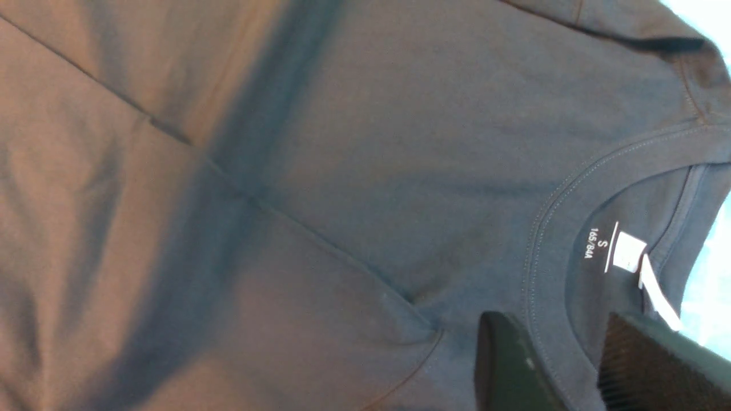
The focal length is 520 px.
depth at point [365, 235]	30 cm
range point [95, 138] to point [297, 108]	12 cm
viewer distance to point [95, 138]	30 cm
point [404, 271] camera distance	30 cm
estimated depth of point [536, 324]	30 cm
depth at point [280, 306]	29 cm
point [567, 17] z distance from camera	33 cm
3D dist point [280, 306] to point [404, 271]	7 cm
